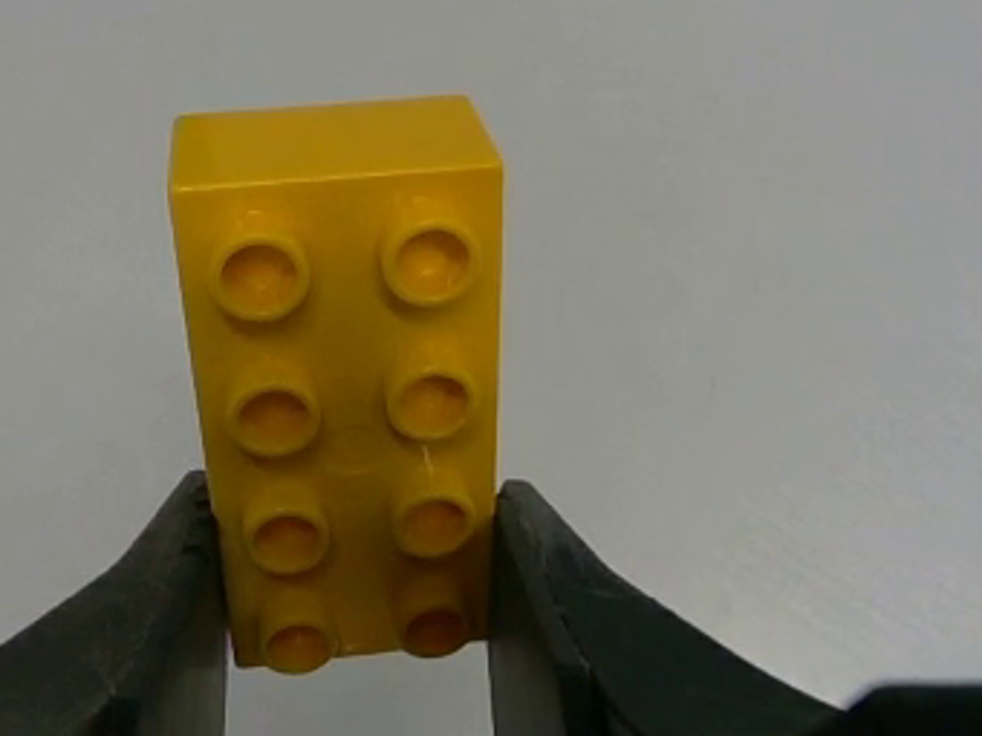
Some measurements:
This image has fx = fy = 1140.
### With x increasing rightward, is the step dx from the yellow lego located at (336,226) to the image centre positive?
Yes.

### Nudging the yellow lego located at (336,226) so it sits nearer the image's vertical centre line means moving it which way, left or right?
Right.

